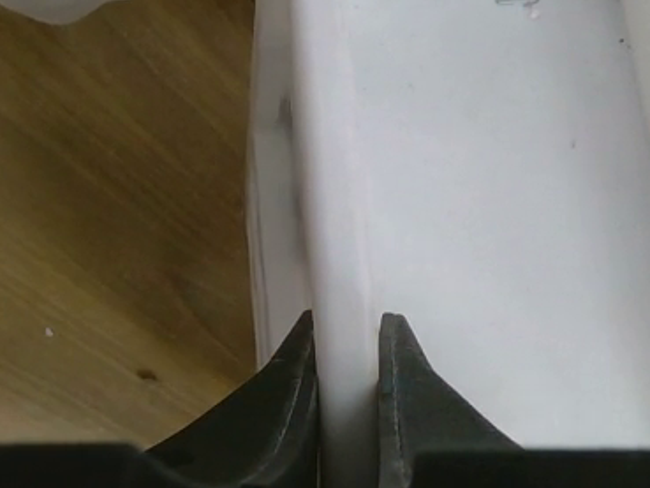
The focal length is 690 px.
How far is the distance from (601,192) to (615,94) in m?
0.038

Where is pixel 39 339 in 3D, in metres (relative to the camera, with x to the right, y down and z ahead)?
(-0.142, 0.048, 0.357)

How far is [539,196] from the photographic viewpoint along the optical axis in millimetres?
230

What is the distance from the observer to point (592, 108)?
0.781 ft

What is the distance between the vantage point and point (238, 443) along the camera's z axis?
82mm

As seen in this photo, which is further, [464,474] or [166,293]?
[166,293]

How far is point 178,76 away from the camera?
385mm

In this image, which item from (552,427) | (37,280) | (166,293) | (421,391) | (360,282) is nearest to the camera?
(421,391)

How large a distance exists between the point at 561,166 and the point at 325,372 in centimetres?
15.2

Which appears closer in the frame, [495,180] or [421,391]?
[421,391]

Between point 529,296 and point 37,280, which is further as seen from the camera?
point 37,280

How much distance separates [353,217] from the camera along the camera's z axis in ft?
0.401

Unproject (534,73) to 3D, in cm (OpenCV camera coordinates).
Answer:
(7.5, -6.1, 23.9)

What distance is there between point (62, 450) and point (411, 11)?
22.4 cm

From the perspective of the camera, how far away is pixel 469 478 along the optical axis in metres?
0.033

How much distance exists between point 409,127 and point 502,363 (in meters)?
0.084

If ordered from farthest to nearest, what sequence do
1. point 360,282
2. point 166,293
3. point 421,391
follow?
1. point 166,293
2. point 360,282
3. point 421,391

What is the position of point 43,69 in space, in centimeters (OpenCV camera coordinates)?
(-13.7, -8.5, 34.9)

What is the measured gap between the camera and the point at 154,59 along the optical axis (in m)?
0.377

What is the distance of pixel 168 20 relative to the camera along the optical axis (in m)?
0.380

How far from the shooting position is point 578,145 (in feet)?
0.772

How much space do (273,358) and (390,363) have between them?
0.020 m

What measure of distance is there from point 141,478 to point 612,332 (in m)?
0.212
